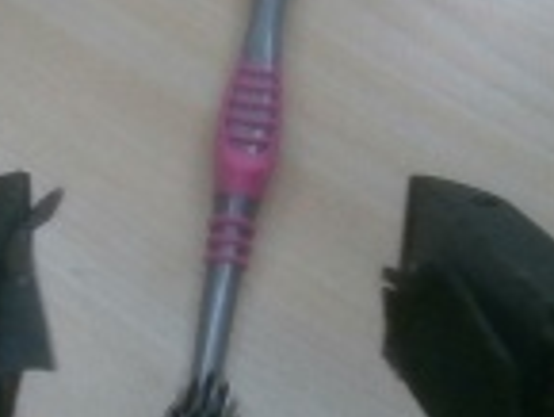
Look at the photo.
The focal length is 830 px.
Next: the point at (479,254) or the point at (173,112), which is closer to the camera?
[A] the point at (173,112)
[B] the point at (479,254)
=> [B]
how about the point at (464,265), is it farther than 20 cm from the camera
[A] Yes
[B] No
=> [B]
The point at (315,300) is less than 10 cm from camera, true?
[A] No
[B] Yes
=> [A]
